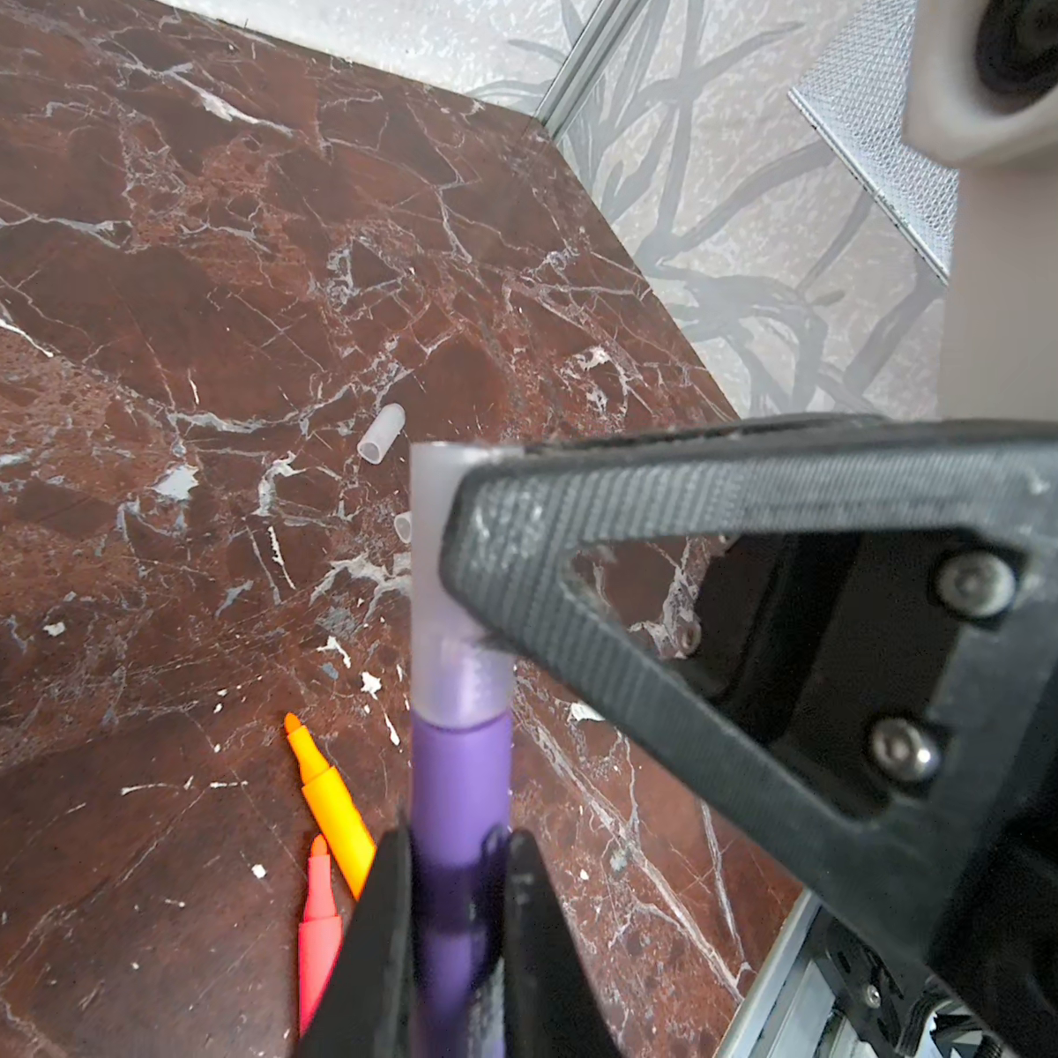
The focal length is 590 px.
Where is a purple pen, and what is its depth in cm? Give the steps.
Position in the image: (460, 674)
Opposite edges: (411, 750), (510, 752)
Size in the image = √((510 − 411)² + (752 − 750)²) = 99 px
Actual size ≈ 1.3 cm
Depth = focal length × actual size ÷ size in the image = 590 × 1.3 ÷ 99 = 7.7 cm
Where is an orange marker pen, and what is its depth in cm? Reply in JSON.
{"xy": [325, 787], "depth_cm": 23.3}
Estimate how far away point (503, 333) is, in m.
0.471
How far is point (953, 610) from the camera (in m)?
0.073
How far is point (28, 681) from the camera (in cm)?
21.0
